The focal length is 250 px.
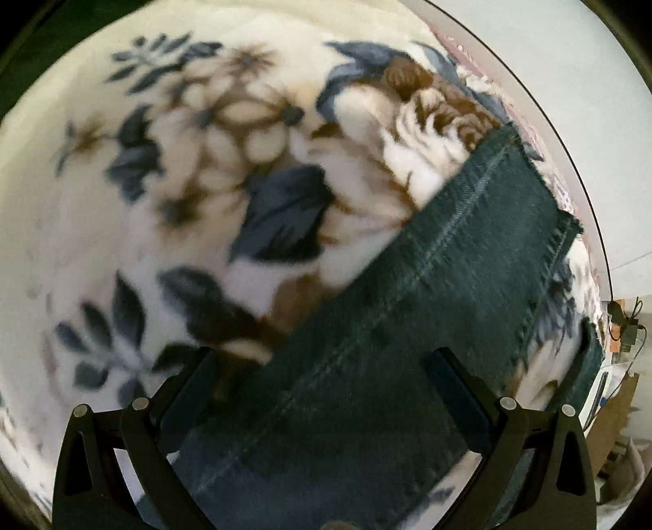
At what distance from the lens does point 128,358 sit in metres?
0.09

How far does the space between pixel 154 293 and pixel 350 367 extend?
9.8cm

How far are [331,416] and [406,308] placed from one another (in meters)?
0.06

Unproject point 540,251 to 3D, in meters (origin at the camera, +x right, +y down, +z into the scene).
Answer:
(0.181, -0.019, 0.153)

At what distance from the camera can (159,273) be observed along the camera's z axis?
9.5 centimetres

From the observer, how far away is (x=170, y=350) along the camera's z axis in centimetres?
9.6

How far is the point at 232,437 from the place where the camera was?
0.09 metres

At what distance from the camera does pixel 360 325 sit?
112mm

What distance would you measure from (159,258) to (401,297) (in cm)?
11.7

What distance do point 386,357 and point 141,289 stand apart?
0.12m

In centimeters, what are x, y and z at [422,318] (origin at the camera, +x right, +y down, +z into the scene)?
(4.9, 2.3, 12.0)

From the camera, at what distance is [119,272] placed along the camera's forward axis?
8.9cm

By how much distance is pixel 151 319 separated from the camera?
0.09 m

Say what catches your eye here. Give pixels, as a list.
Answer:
- pale wall (571, 82)

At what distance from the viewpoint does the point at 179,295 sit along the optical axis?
0.10 metres
